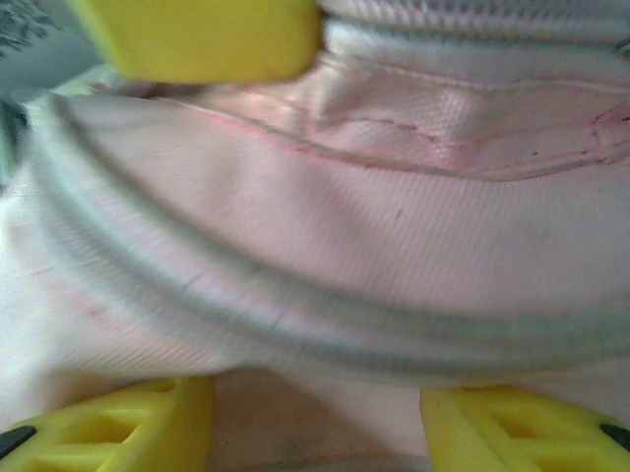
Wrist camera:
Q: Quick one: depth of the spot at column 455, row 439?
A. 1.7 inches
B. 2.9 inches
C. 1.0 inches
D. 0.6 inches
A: B
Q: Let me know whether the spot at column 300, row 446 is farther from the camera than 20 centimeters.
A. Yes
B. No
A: B
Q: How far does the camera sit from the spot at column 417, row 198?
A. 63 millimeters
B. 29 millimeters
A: A
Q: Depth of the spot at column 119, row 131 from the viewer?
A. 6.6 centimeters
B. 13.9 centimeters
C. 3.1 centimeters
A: A
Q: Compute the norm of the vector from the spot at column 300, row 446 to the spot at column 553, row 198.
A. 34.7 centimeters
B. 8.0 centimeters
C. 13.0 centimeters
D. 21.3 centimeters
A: B
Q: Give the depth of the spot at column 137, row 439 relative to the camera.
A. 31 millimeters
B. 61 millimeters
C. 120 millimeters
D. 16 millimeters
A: B
